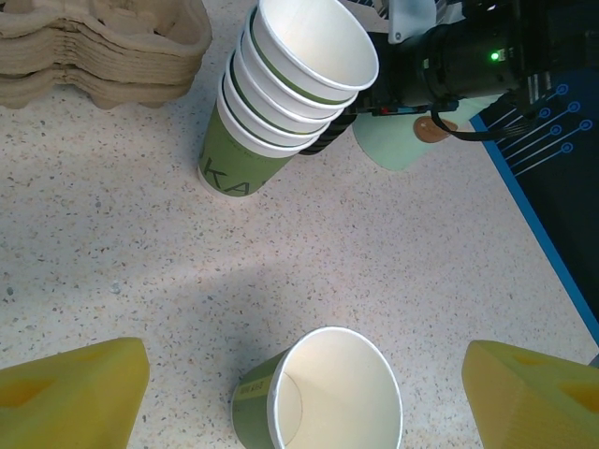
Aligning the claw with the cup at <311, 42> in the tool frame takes 0.003 meters right and 0.071 meters up.
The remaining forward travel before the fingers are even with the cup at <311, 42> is 0.230 meters.
